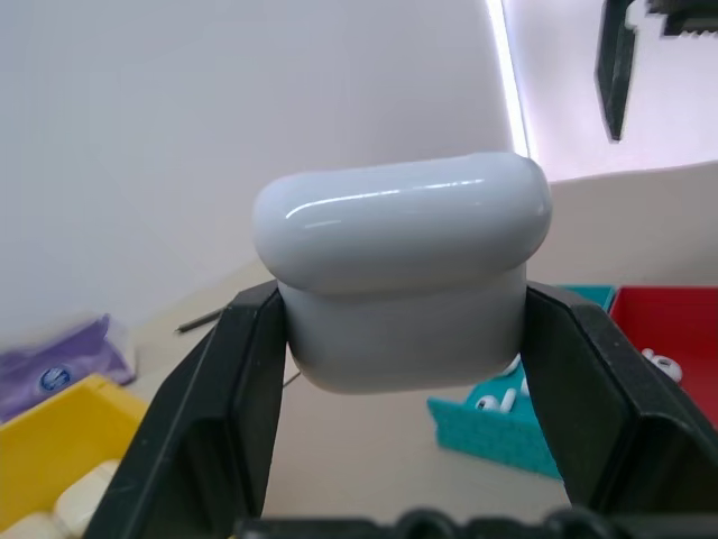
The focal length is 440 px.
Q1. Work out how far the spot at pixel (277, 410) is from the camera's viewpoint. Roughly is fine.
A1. 3in

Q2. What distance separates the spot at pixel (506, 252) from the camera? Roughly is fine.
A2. 3in

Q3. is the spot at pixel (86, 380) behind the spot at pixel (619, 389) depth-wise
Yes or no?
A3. yes

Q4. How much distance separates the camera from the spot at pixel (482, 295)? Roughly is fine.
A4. 3in

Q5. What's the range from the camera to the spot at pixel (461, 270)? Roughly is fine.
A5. 3in

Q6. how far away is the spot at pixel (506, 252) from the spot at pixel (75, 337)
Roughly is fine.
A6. 19in

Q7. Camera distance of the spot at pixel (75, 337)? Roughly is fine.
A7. 17in

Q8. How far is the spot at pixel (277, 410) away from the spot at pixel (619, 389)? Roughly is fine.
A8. 2in

